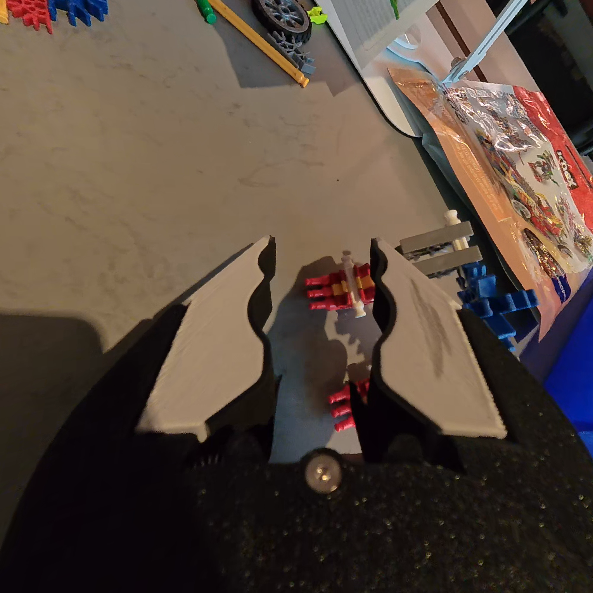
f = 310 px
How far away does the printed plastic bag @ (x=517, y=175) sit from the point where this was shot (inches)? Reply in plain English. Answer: The distance between the lens and the printed plastic bag @ (x=517, y=175) is 11.4 in.
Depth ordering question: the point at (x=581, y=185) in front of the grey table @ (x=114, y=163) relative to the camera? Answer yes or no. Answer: No.
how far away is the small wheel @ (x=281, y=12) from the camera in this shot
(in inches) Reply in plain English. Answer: The camera is separated from the small wheel @ (x=281, y=12) by 8.3 in.
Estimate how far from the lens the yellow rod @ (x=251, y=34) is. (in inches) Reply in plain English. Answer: The yellow rod @ (x=251, y=34) lies at roughly 7.6 in from the camera.
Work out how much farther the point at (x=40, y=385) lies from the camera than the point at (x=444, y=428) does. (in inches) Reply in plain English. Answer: Relative to the point at (x=444, y=428), the point at (x=40, y=385) is further back by 2.2 in.
